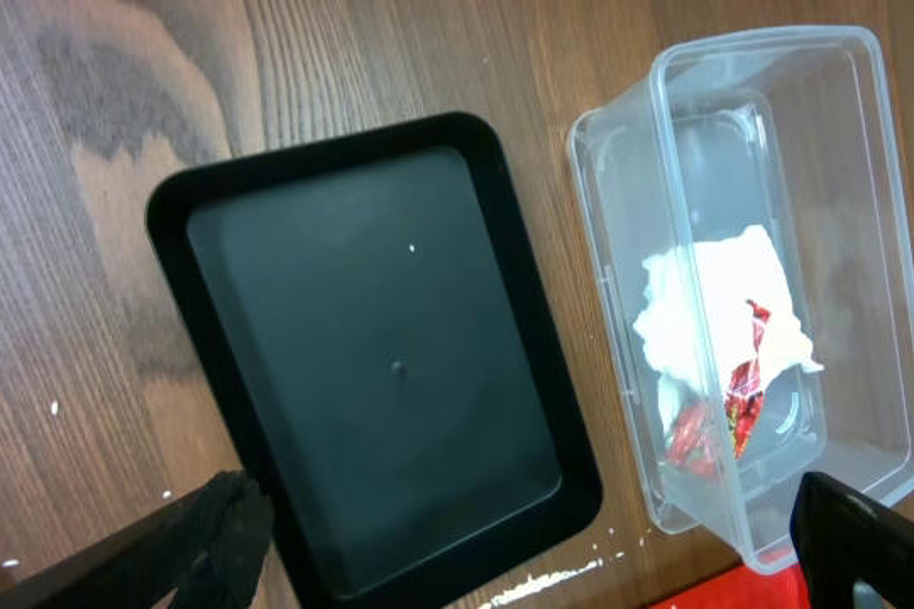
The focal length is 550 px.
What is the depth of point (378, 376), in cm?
33.5
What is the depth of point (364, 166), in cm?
32.7
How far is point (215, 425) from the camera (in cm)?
30.1
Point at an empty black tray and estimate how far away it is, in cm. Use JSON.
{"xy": [379, 340], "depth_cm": 33.5}
